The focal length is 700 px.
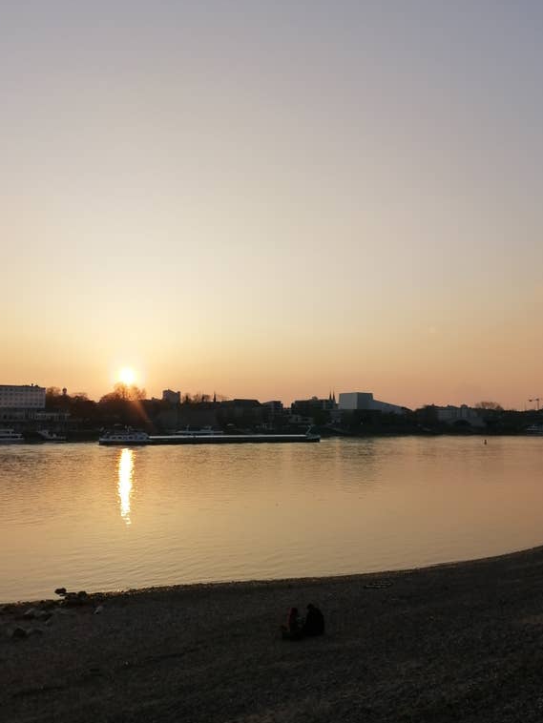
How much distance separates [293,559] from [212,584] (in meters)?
5.82

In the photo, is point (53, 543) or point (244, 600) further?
point (53, 543)

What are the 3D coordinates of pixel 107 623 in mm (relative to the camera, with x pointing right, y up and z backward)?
(-4491, -7186, -19215)

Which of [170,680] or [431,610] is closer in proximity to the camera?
[170,680]

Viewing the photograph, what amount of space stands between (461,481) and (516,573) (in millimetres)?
43225

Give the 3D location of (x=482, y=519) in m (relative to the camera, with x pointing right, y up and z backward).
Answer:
(12.64, -9.49, -41.71)

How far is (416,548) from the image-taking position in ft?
105

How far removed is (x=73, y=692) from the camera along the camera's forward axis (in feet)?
45.9

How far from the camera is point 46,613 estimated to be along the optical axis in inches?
790

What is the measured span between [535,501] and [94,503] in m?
31.8

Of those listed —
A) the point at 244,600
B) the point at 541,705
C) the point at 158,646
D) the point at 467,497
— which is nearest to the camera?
the point at 541,705

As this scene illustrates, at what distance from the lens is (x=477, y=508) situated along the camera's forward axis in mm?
46328

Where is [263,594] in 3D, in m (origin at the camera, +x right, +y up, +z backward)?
(-0.24, -7.41, -22.18)

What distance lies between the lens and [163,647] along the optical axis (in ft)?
55.8

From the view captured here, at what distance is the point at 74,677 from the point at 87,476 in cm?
5686

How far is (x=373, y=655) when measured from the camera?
49.9 ft

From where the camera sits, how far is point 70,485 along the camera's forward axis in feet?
199

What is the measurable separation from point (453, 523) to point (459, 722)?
30.0 m

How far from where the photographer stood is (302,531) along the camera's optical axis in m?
36.3

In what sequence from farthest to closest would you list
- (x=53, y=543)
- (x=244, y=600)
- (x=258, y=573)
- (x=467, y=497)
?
1. (x=467, y=497)
2. (x=53, y=543)
3. (x=258, y=573)
4. (x=244, y=600)

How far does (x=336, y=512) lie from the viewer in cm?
4301

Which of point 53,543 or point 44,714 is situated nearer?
point 44,714

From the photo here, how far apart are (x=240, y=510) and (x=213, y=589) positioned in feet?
68.4
